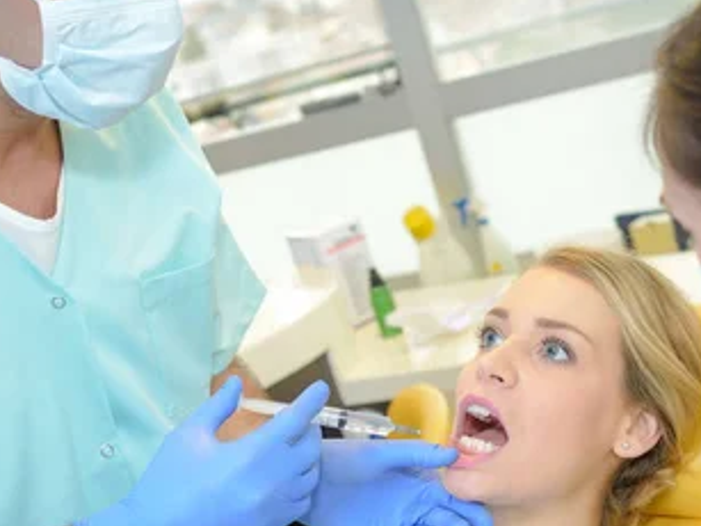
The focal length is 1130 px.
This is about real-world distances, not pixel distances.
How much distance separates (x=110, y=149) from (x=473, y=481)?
2.12 feet

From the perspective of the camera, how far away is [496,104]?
2765mm

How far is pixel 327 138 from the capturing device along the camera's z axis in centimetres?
301

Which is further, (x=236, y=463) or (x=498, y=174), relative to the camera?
(x=498, y=174)

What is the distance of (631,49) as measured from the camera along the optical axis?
2.59m

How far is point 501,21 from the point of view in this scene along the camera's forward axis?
110 inches

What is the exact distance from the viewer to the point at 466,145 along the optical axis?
2.90m

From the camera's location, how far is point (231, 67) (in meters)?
3.19

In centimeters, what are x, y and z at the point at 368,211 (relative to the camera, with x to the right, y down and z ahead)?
(5, -14, 315)

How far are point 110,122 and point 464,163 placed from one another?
5.29ft

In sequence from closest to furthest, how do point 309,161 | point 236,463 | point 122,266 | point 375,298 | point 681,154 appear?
point 681,154, point 236,463, point 122,266, point 375,298, point 309,161

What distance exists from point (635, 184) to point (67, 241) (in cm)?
173

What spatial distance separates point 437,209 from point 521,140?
0.30m

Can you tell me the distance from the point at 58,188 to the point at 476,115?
1.59 metres

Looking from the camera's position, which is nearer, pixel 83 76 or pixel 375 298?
pixel 83 76

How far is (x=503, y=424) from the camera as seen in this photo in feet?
4.81

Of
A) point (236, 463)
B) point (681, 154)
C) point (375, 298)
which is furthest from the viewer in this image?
point (375, 298)

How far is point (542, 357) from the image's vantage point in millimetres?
1507

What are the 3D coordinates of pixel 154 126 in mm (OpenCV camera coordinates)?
(-267, -185, 1605)

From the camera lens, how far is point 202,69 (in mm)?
3234

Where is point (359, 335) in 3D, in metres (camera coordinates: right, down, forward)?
(0.02, 0.17, 2.69)

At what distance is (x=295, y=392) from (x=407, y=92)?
80cm
